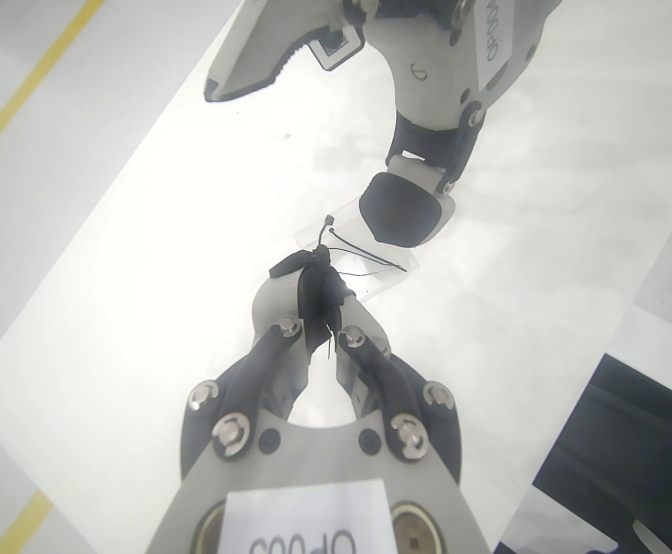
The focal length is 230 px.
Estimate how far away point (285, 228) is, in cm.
28.6
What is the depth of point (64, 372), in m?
0.295
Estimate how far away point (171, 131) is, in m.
0.324
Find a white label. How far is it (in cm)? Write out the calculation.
Location: (344, 518)
Edge pixels: (224, 516), (390, 516)
Size in the image = 390 - 224 = 166 px
Actual size ≈ 3.3 cm
Distance = focal length * actual size / size in the image = 230 * 3.3 / 166 = 4.6 cm
